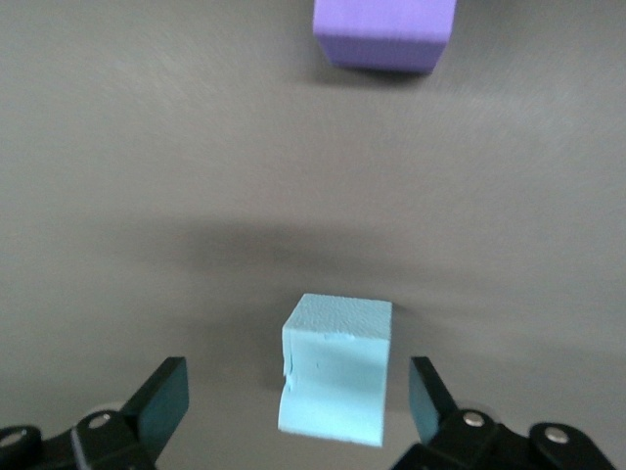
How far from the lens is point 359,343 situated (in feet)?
0.624

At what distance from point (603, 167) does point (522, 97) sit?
0.203 feet

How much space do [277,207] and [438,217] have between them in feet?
0.341

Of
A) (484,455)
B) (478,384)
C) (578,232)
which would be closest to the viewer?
(484,455)

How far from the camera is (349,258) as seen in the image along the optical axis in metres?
0.251

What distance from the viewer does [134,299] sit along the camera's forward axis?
0.284m

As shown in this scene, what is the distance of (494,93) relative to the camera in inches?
8.61

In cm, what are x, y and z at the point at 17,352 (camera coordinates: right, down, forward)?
(-24.9, 9.7, 31.3)

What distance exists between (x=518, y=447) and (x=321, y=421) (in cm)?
12.0

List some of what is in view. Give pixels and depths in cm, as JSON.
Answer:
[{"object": "blue block", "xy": [337, 377], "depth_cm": 19.5}, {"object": "purple block", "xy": [383, 31], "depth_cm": 17.1}]

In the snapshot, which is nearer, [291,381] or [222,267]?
[291,381]

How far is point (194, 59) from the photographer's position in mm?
245

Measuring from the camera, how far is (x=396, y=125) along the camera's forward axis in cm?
23.1

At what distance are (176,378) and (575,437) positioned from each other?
0.416 ft

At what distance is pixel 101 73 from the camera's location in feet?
0.846

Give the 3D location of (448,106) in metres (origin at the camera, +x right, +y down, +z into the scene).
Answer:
(0.079, -0.077, 0.224)

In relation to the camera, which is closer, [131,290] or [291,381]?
[291,381]

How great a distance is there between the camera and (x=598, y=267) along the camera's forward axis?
0.225 m
